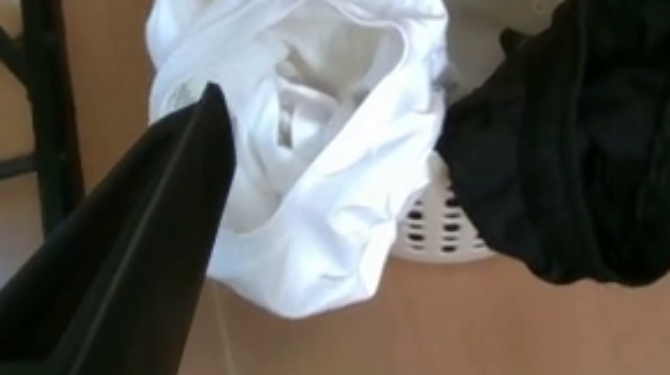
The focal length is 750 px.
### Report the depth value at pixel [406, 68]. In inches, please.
18.3

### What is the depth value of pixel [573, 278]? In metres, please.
0.501

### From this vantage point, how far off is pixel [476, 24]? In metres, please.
0.870

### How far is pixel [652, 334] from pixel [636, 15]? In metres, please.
0.382

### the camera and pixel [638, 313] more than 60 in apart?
no

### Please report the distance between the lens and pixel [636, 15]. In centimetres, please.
50.2

